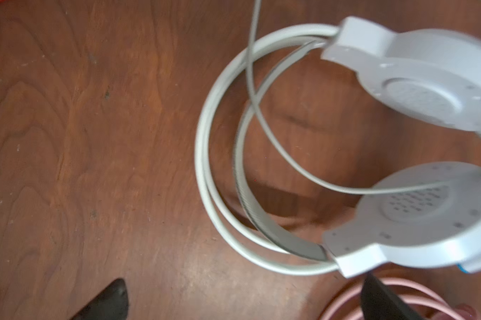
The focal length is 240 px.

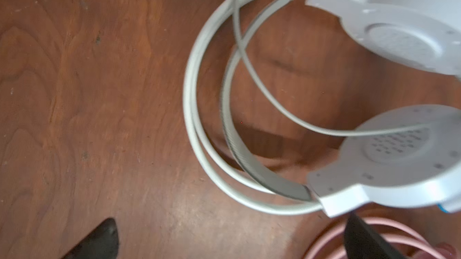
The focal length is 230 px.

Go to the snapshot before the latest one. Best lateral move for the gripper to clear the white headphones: left.
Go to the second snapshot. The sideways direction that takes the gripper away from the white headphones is left.
